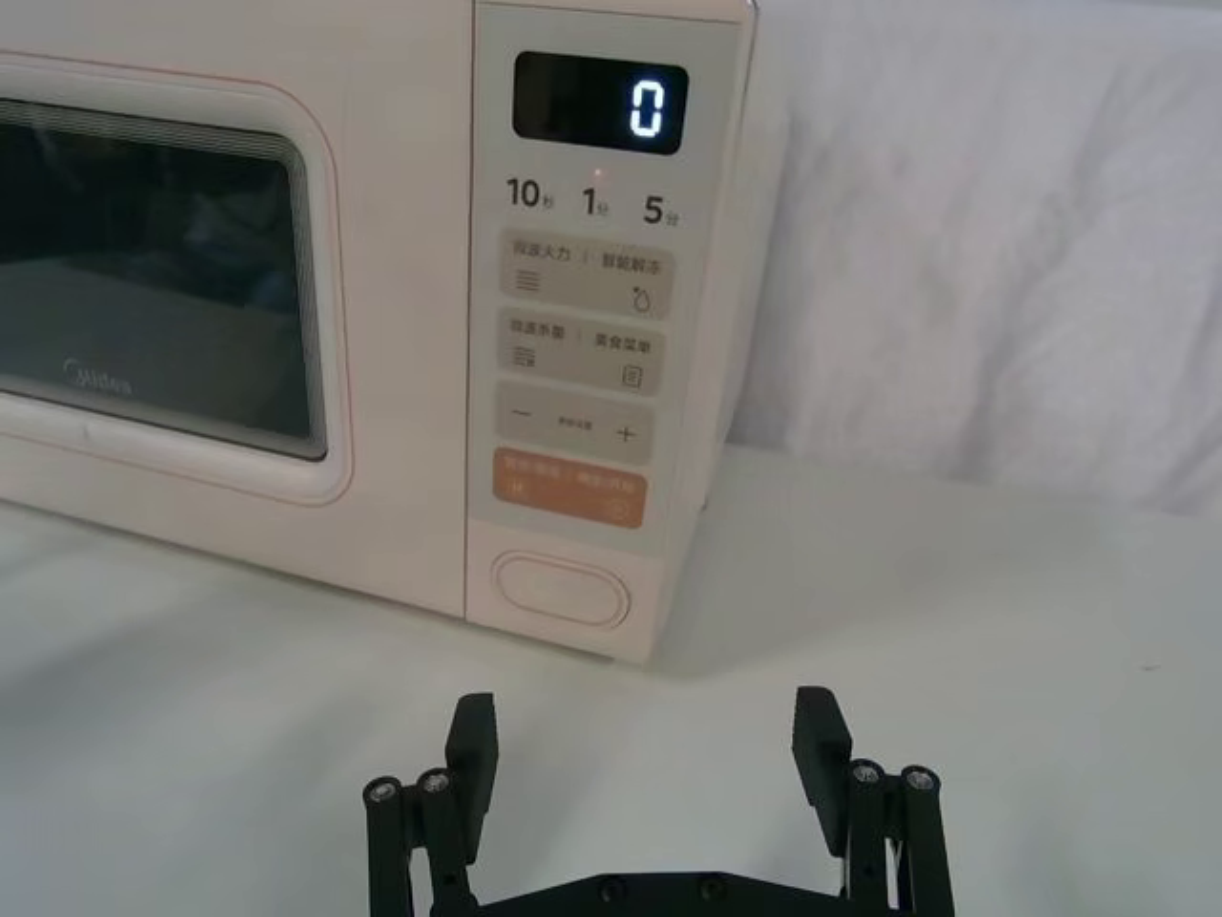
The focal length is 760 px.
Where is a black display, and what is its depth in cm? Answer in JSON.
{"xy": [569, 100], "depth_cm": 22.1}
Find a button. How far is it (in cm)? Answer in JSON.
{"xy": [554, 587], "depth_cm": 29.8}
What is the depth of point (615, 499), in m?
0.27
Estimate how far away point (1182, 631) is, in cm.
38.3
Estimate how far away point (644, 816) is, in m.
0.26
